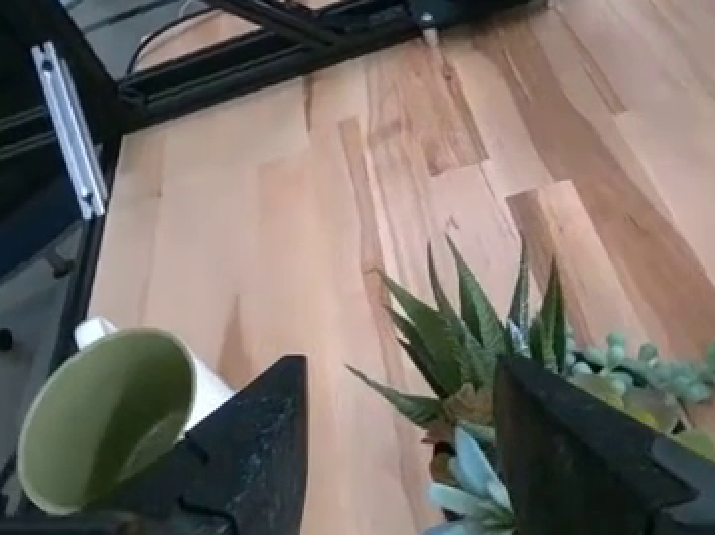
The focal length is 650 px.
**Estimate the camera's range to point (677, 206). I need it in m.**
0.396

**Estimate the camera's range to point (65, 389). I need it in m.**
0.333

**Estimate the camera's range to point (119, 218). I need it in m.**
0.544

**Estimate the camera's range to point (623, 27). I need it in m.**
0.514

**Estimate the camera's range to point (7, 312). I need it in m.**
1.792

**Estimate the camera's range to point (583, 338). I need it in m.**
0.358

